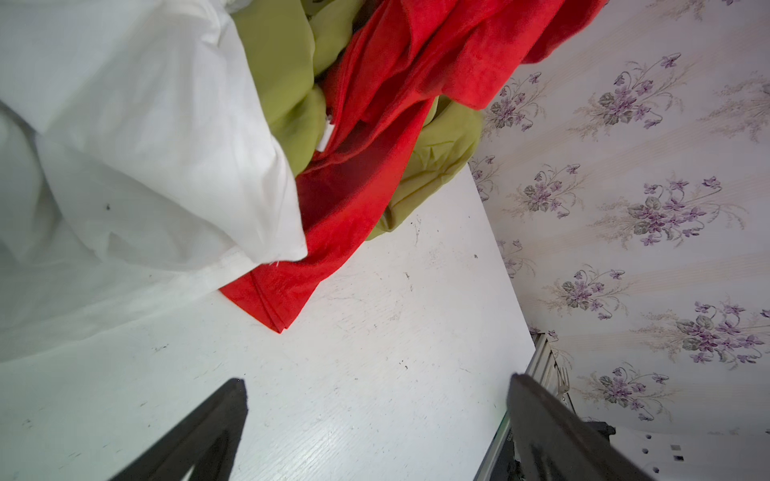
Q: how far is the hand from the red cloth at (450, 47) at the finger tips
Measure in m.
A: 0.171 meters.
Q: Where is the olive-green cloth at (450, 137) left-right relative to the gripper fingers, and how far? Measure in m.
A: 0.069 meters to the right.
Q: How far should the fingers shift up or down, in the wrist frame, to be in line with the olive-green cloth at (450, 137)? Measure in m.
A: 0.052 meters up.
